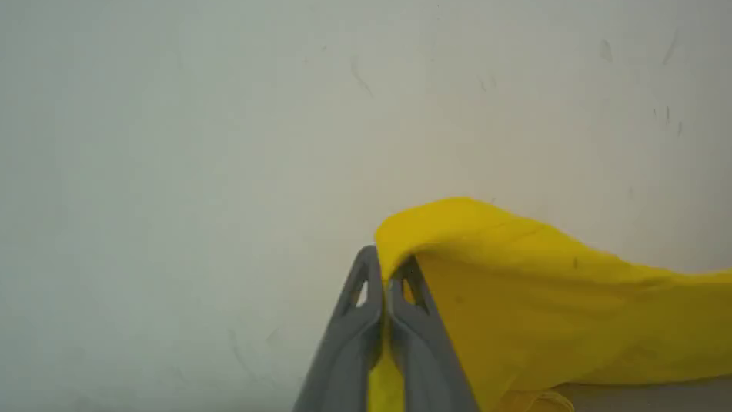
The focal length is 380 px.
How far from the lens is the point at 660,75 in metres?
0.292

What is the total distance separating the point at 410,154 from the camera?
0.311 metres

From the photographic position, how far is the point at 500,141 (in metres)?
0.309

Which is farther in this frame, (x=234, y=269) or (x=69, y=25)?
(x=234, y=269)

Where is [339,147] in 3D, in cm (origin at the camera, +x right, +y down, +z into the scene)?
(-2.1, -4.7, 30.7)

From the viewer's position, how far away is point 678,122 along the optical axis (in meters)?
0.309

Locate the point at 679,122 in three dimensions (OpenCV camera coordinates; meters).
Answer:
(0.276, -0.074, 0.308)

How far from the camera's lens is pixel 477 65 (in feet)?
0.933

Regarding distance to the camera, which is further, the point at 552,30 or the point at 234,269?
the point at 234,269

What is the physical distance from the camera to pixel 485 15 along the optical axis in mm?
271

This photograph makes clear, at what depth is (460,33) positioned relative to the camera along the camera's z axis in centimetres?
27.5

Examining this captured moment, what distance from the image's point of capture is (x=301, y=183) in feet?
1.047

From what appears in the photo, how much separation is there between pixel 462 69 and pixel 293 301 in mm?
255

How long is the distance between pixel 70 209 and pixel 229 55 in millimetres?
187

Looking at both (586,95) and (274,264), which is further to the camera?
(274,264)

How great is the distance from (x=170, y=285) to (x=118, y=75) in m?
0.182

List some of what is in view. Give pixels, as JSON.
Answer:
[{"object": "shirt", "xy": [600, 311]}]

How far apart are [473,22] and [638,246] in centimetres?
27.5
